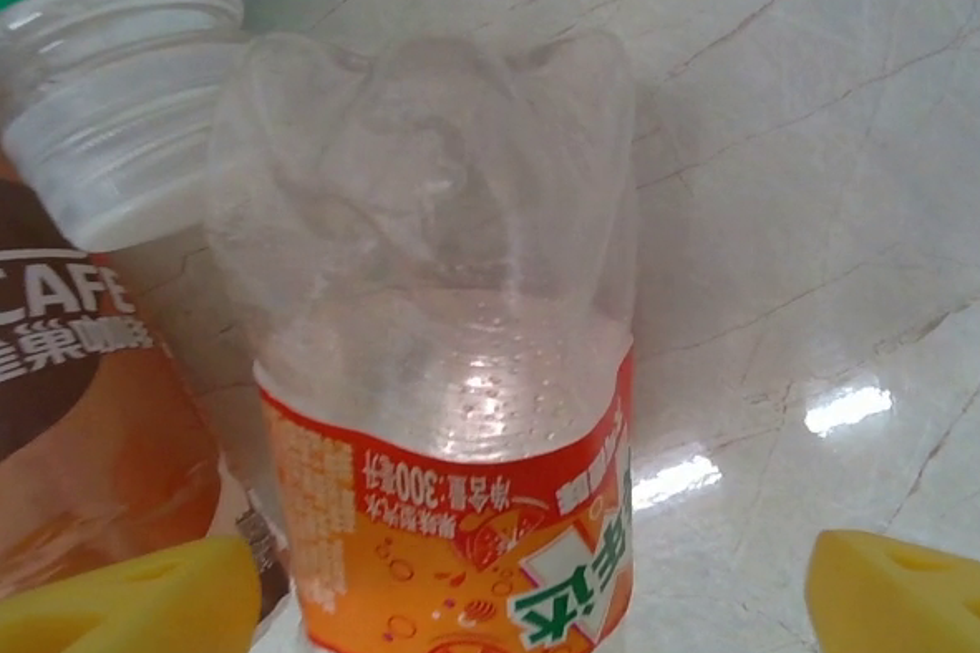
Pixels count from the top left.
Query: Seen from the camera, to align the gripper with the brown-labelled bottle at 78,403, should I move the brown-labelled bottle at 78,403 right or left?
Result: right
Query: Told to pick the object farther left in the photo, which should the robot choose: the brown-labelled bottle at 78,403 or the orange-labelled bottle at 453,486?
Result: the brown-labelled bottle
